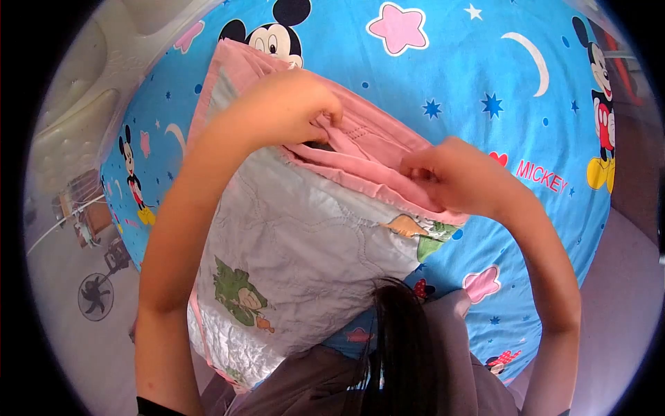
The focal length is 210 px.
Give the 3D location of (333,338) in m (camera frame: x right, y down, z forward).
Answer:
(-0.044, 0.336, 0.508)

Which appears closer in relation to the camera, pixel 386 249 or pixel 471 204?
pixel 471 204

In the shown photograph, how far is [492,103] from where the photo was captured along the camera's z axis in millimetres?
187

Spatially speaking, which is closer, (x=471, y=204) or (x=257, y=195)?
(x=471, y=204)

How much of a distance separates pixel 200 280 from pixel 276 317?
24.3 centimetres

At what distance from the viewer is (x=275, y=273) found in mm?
357

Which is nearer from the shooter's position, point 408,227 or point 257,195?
point 408,227

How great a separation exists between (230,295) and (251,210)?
29.3cm

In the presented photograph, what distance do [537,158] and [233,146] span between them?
361mm

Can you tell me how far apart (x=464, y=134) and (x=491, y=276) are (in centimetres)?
25.4

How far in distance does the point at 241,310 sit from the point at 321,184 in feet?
1.499

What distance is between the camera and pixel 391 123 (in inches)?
9.23

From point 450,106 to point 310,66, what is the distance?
0.583 ft

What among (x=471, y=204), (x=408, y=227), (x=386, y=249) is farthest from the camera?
(x=386, y=249)

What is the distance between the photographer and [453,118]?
0.216 meters

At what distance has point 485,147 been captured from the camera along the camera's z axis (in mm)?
217

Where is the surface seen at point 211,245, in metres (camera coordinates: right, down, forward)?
(-0.284, 0.062, 0.372)

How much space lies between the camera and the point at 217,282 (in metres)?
0.440

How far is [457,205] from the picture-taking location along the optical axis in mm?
175

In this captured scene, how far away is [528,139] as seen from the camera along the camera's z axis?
7.61 inches

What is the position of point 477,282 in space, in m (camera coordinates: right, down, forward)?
(0.236, 0.125, 0.327)

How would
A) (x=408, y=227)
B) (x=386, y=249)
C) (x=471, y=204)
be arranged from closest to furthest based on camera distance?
(x=471, y=204) → (x=408, y=227) → (x=386, y=249)

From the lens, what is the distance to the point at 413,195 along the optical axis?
0.678 feet
